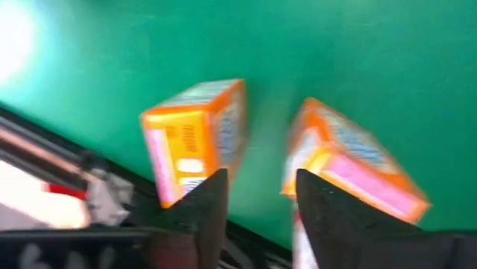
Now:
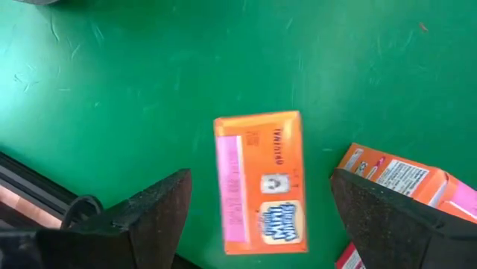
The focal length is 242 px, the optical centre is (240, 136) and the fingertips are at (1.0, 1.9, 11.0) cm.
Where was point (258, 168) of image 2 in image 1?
[177, 154]
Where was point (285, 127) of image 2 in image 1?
[194, 123]
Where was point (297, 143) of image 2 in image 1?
[205, 137]
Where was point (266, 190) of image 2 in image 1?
[183, 170]
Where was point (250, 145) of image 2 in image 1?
[170, 137]
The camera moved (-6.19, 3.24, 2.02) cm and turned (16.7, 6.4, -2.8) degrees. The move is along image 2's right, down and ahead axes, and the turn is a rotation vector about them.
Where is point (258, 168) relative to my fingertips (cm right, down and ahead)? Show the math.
Match in image 1: (177, 154)
Lens distortion: small
Without the rotation = (177, 154) rotated by (-16.7, -6.4, 2.8) degrees = (139, 227)
Disparity in x = 139 - 258 = -119 px
Pixels from centre = 139 - 240 = -101 px
Depth = (focal length * move right - pixels from centre * move ahead) / disparity = (242 * (-6.19) - (-101) * 2.02) / (-119) = (-1497.98 - (-204.02)) / (-119) = -1293.96 / (-119) = 10.9 cm
Right of the camera = (x - centre x) * depth / focal length = (258 - 240) * 10.9 / 242 = 0.8 cm
Down from the camera = (y - centre y) * depth / focal length = (168 - 136) * 10.9 / 242 = 1.4 cm
From the fingertips = (right, down, depth) - fingertips = (0.8, 1.4, 10.9) - (1.0, 1.9, 11.0) = (-0.2, -0.5, -0.1) cm
Between the fingers? yes
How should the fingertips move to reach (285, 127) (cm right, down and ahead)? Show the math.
Match in image 1: (194, 123)
Lens distortion: small
Without the rotation = (194, 123) rotated by (-16.7, -6.4, 2.8) degrees = (162, 192)
Disparity in x = 162 - 285 = -123 px
Pixels from centre = 162 - 240 = -78 px
Depth = (focal length * move right - pixels from centre * move ahead) / disparity = (242 * (-6.19) - (-78) * 2.02) / (-123) = (-1497.98 - (-157.56)) / (-123) = -1340.42 / (-123) = 10.9 cm
Right of the camera = (x - centre x) * depth / focal length = (285 - 240) * 10.9 / 242 = 2.0 cm
Down from the camera = (y - centre y) * depth / focal length = (127 - 136) * 10.9 / 242 = -0.4 cm
From the fingertips = (right, down, depth) - fingertips = (2.0, -0.4, 10.9) - (1.0, 1.9, 11.0) = (1.0, -2.3, -0.1) cm
Between the fingers? no
